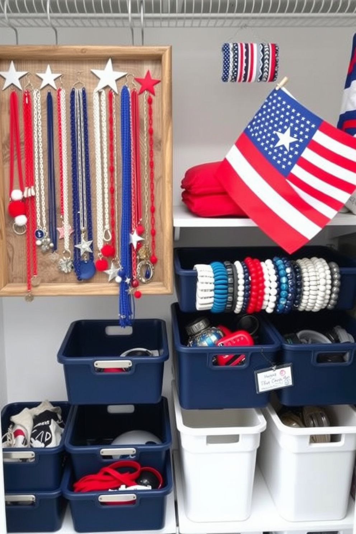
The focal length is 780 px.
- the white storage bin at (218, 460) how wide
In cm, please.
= 16
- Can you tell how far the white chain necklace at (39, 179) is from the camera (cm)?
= 156
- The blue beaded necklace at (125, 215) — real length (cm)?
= 48
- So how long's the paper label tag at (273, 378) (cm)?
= 8
